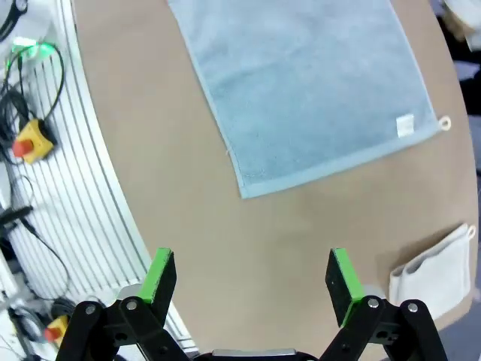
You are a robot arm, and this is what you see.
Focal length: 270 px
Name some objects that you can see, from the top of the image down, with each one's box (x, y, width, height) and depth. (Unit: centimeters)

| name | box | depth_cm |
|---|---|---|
| light blue towel | [169, 0, 271, 198] | 35.9 |
| white folded cloth | [389, 224, 87, 96] | 38.7 |

